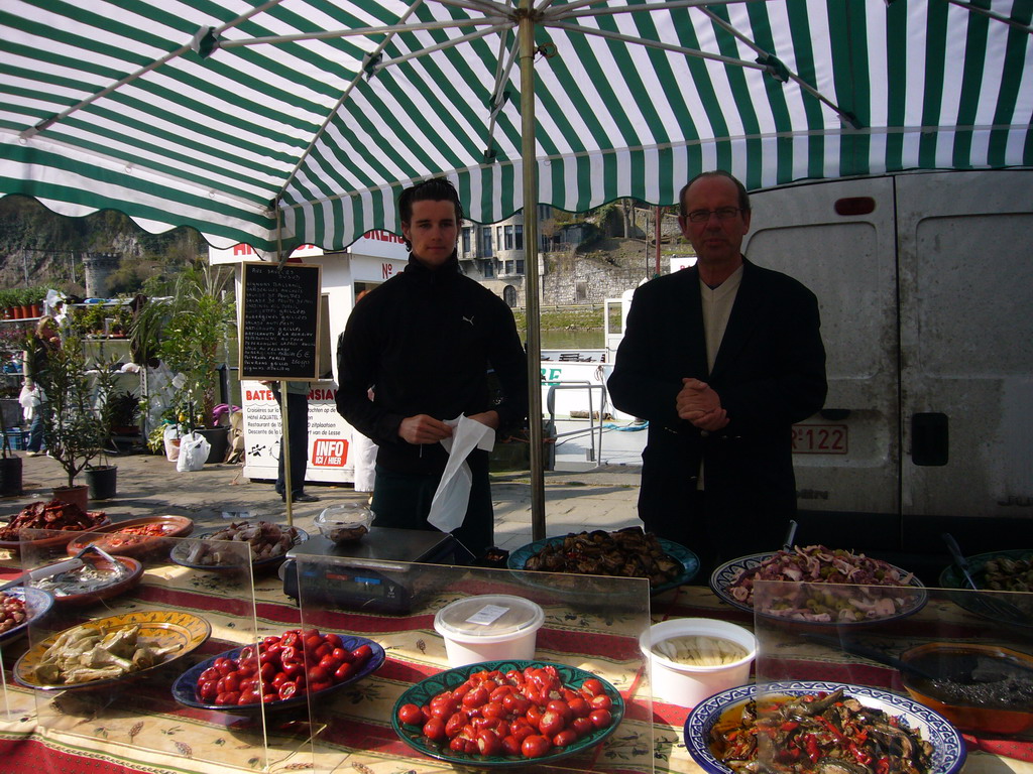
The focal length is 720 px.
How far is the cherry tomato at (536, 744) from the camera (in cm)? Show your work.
Edges: (520, 745), (551, 745)
Actual span: about 4.6 cm
Apparent span = 551 - 520 = 31 px
Depth = focal length * actual span / apparent span = 720 * 4.6 / 31 = 106.8 cm
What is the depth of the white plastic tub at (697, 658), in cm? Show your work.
Edges: (639, 646), (755, 646)
Actual span: about 21.4 cm
Apparent span = 755 - 639 = 116 px
Depth = focal length * actual span / apparent span = 720 * 21.4 / 116 = 132.8 cm
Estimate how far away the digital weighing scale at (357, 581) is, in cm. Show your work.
Edges: (290, 551), (467, 565)
Actual span: about 34.0 cm
Apparent span = sqrt((467 - 290)^2 + (565 - 551)^2) = 178 px
Depth = focal length * actual span / apparent span = 720 * 34.0 / 178 = 137.5 cm
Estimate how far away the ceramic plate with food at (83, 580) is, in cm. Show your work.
Edges: (54, 602), (136, 560)
Actual span: about 21.0 cm
Apparent span = sqrt((136 - 54)^2 + (602 - 560)^2) = 92 px
Depth = focal length * actual span / apparent span = 720 * 21.0 / 92 = 164.3 cm
